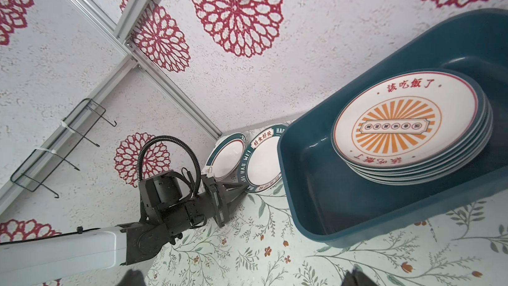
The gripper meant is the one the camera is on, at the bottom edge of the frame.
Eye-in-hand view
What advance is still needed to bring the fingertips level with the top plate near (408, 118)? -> approx. 23.5 cm
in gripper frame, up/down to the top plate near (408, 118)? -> up 0.7 cm
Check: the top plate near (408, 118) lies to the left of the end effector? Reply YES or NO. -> NO
